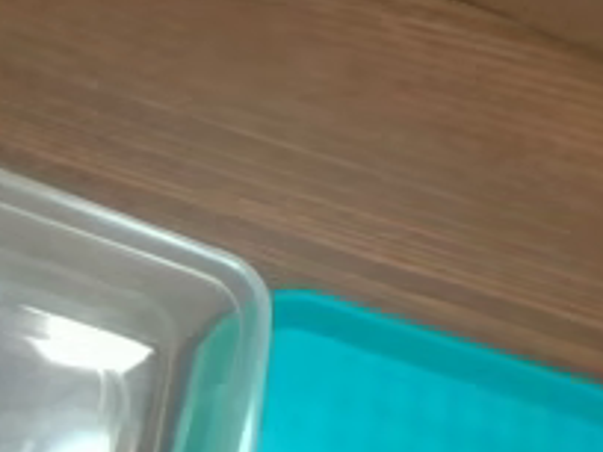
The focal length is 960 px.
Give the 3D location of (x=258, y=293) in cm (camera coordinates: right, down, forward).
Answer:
(-1.5, 2.2, 32.2)

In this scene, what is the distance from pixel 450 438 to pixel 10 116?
246mm

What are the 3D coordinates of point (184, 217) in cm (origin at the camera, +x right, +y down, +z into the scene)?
(-5.4, -0.4, 43.8)

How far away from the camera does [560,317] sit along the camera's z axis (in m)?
0.495

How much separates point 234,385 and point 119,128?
0.547 feet

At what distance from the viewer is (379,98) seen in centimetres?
49.8

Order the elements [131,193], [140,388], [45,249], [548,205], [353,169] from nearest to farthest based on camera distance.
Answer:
[45,249] → [140,388] → [131,193] → [353,169] → [548,205]

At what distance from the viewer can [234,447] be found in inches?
12.15

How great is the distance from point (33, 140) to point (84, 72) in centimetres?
4.3

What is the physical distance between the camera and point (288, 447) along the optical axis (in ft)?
1.370

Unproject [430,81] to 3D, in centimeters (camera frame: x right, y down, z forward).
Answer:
(6.6, -7.7, 51.3)

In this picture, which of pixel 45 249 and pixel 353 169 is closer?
pixel 45 249

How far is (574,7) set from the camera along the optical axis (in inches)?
20.75

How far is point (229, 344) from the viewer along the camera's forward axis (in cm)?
33.6

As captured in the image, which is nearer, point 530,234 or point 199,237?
point 199,237

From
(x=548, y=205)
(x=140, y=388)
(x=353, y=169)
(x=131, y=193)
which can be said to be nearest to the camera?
(x=140, y=388)

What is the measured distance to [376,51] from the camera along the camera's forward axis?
50.7 cm

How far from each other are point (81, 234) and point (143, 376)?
0.326ft

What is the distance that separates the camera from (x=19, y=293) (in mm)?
387

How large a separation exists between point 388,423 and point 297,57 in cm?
18.4

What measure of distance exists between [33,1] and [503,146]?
0.253m

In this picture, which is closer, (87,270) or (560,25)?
(87,270)

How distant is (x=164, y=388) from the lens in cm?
39.9
